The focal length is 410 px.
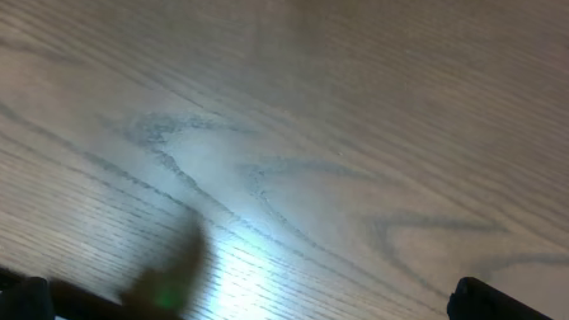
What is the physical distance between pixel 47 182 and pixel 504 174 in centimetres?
37.7

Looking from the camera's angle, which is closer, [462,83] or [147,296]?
[462,83]

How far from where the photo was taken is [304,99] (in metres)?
0.33

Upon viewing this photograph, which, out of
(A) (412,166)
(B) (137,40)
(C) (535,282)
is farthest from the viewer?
(C) (535,282)

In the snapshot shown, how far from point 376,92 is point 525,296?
0.22 metres

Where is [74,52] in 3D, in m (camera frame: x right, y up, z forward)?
(-0.166, 0.085, 0.309)

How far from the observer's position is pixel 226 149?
0.33 m

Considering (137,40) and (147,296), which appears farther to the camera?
(147,296)

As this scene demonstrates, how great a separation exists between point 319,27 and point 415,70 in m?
0.08

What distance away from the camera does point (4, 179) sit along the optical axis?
33.0cm

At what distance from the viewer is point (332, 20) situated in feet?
1.03

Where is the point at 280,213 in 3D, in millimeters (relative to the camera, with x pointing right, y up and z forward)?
(-5, -45, 347)

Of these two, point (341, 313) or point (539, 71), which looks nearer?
point (539, 71)

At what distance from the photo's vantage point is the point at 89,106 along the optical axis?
0.32 meters

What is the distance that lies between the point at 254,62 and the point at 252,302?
20.8 centimetres

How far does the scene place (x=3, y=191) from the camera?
1.092 feet

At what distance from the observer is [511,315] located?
7.9 cm

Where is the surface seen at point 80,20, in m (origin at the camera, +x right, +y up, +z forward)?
(-0.158, 0.108, 0.304)

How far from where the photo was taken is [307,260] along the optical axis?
0.36 metres

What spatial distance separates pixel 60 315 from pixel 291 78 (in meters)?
0.28

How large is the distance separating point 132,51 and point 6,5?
0.10m

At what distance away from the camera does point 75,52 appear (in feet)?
1.01

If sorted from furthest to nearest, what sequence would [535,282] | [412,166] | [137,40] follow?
[535,282] → [412,166] → [137,40]
